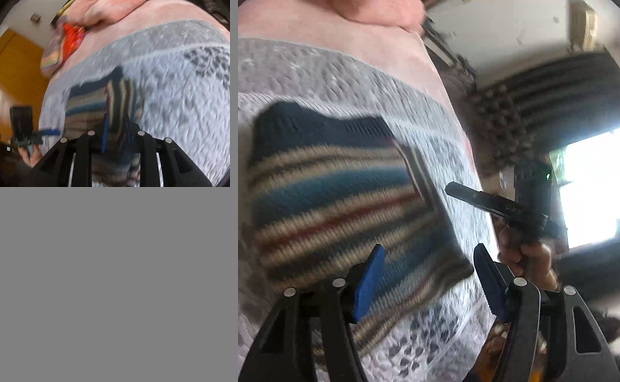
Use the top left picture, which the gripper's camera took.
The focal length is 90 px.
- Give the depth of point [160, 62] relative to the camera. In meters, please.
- The estimated depth of point [160, 62] from the camera is 0.203 meters.
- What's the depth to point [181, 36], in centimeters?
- Point [181, 36] sits 18.5 centimeters from the camera.
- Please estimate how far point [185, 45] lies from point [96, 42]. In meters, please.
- Taking depth into account, point [185, 45] and point [96, 42] are 0.469 meters apart.
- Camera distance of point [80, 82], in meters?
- The distance between the lens and point [80, 82] is 0.395 meters.
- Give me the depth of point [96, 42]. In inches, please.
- The distance between the lens and point [96, 42] is 18.7 inches.
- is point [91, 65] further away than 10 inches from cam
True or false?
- True
